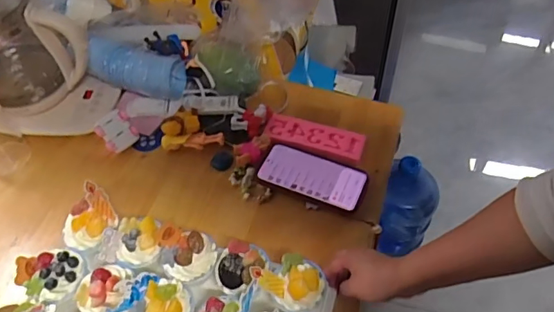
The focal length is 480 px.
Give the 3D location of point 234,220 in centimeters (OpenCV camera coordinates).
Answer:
(-6.1, 9.5, 71.4)

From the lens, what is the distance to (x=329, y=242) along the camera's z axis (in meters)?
0.703

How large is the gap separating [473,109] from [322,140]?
4.087 feet

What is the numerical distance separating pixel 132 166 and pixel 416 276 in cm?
46.3

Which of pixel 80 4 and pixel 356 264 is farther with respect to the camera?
pixel 80 4

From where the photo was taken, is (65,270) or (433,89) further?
(433,89)

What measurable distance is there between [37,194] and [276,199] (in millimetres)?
361

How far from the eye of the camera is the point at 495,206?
0.476m

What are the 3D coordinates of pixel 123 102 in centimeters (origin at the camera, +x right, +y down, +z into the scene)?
(-25.6, -9.1, 82.7)

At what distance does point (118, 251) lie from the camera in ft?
2.000

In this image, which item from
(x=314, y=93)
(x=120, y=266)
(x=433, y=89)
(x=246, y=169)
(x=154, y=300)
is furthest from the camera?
(x=433, y=89)

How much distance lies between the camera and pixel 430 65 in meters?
1.873

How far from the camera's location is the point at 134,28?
0.845 meters

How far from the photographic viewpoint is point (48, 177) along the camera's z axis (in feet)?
2.529

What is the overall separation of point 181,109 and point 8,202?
11.30 inches

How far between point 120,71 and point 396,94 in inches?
48.58

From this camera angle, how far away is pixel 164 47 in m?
0.837

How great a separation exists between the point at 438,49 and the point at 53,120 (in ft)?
5.215

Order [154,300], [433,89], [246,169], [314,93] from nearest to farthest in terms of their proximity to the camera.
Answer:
[154,300], [246,169], [314,93], [433,89]

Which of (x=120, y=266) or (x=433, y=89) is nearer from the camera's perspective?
(x=120, y=266)

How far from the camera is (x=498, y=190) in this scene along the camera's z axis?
1586mm

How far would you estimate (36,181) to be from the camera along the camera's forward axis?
77.1 cm

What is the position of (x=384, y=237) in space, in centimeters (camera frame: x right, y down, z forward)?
(30.9, 23.4, 135.2)
